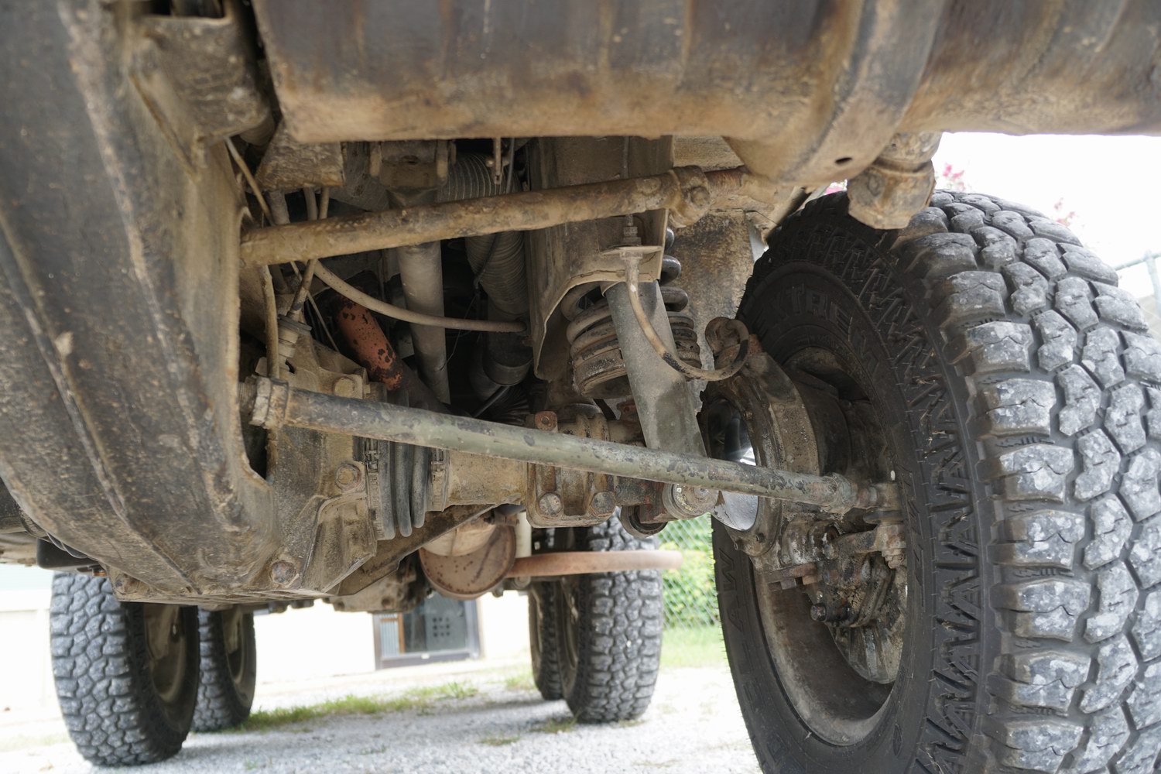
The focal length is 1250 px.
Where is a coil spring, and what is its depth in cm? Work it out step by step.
Position in the image: (607, 348)
Endpoints: (573, 374), (689, 297)
Span in the image = √((689 - 573)² + (374 - 297)²) = 139 px
Real span ≈ 17.0 cm
Distance from the camera = focal length · real span / span in the image = 1250 · 17.0 / 139 = 152.9 cm
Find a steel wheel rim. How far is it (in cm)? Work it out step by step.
Position in the image: (791, 613)
Endpoints: (721, 397), (847, 745)
Span in the image = √((847 - 721)² + (745 - 397)²) = 370 px
Real span ≈ 47.7 cm
Distance from the camera = focal length · real span / span in the image = 1250 · 47.7 / 370 = 161.1 cm
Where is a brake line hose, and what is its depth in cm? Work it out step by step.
Position in the image: (661, 345)
Endpoints: (625, 282), (727, 378)
Span in the image = √((727 - 625)² + (378 - 282)²) = 140 px
Real span ≈ 15.2 cm
Distance from the camera = focal length · real span / span in the image = 1250 · 15.2 / 140 = 135.7 cm
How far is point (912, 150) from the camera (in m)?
1.073
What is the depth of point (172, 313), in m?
1.001
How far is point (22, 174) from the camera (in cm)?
92.6
